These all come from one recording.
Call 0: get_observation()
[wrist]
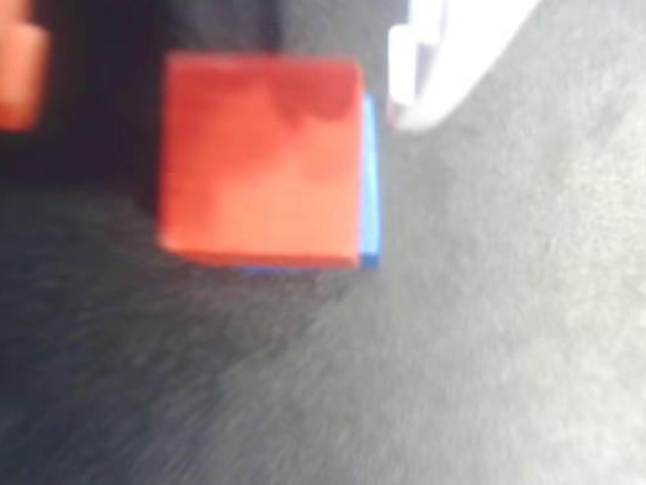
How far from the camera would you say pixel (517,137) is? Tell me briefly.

Depth: 19.5 cm.

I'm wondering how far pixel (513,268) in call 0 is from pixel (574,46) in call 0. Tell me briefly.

Around 5.9 cm.

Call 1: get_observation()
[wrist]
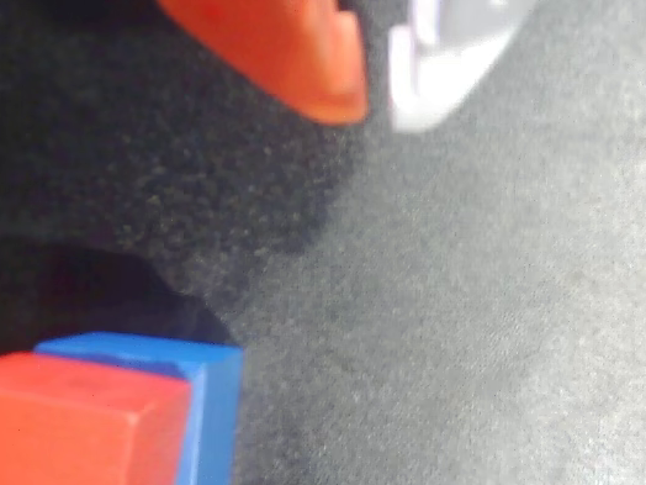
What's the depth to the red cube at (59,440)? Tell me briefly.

10.8 cm from the camera.

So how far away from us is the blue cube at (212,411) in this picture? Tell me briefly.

Close to 14.8 cm.

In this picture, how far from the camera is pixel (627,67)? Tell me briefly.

Estimated at 16.6 cm.

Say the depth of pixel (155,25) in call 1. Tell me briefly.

It's 18.2 cm away.

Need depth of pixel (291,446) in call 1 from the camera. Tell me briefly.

Roughly 16.7 cm from the viewpoint.

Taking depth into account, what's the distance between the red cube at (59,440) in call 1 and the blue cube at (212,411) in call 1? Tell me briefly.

I get 4.3 cm.

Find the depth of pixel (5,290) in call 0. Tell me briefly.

20.0 cm from the camera.

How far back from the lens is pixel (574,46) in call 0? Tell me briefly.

Estimated at 19.7 cm.

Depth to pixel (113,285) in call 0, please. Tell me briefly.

It's 19.8 cm away.

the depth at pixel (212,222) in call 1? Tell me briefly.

Maybe 17.5 cm.

